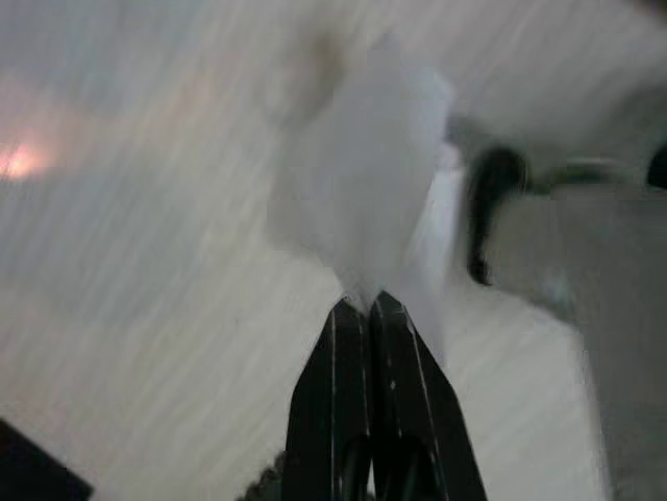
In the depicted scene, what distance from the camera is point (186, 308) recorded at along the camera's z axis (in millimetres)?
678

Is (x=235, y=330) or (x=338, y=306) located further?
(x=235, y=330)

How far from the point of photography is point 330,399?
71 mm

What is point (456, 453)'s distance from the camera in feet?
0.218

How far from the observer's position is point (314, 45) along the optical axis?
1.776 ft

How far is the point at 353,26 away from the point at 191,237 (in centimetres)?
37.0

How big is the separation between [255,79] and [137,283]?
36.9 cm

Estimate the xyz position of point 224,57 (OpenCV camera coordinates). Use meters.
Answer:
(-0.150, -0.254, 0.562)

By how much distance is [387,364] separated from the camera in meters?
0.077

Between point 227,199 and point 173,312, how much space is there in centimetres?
21.7

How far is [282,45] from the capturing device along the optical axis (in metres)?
0.547

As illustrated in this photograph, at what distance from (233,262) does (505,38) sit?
0.473 metres

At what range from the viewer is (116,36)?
58.1 cm

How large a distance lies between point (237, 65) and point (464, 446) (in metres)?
0.586

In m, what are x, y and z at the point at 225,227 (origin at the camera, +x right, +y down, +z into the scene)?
(-0.163, -0.033, 0.622)

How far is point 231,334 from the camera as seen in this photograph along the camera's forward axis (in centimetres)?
67.8

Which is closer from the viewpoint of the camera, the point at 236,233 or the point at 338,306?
the point at 338,306

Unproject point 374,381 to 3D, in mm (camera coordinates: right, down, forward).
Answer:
(7, 24, 77)

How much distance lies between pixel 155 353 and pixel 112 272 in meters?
0.153

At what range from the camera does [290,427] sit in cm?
6.8
